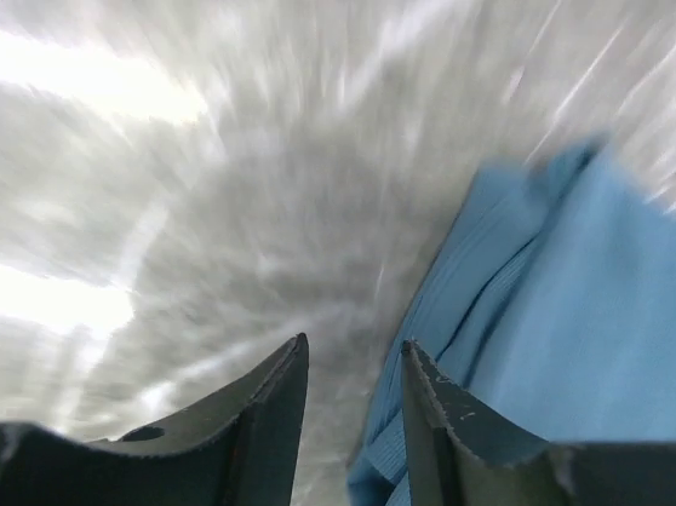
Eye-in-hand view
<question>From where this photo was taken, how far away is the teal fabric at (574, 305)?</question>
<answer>21.7 centimetres</answer>
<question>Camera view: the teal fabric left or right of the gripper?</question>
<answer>Right</answer>
